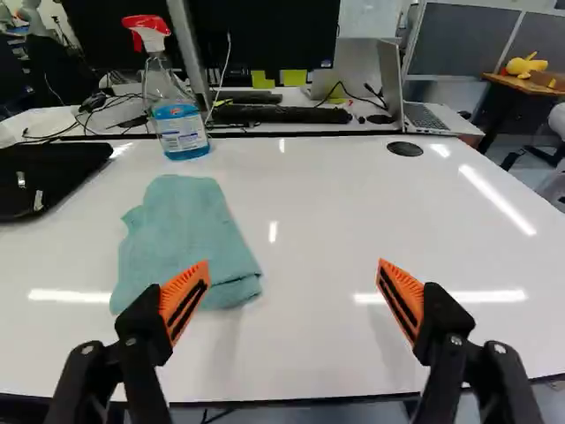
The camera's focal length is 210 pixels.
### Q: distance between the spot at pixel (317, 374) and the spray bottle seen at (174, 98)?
49.0 cm

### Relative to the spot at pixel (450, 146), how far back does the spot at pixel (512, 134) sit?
172.5 cm

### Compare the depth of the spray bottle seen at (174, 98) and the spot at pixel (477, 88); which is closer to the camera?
the spray bottle seen at (174, 98)

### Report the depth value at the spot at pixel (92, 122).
63.0 cm

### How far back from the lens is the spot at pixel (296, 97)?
93.3 cm

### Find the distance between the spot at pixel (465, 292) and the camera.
24.9 cm

